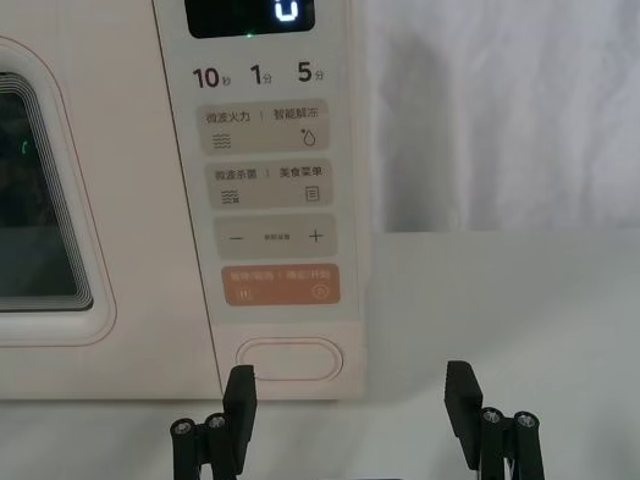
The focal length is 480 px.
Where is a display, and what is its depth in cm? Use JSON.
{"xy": [248, 4], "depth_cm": 19.4}
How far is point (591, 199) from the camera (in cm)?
56.1
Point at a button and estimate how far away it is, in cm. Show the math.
Position in the image: (281, 358)
Endpoints: (237, 359), (341, 359)
Span in pixels = 341 - 237 = 104 px
True span: about 5.6 cm
Distance = focal length * true span / span in pixels = 480 * 5.6 / 104 = 25.8 cm
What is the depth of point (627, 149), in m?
0.54
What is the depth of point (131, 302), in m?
0.25
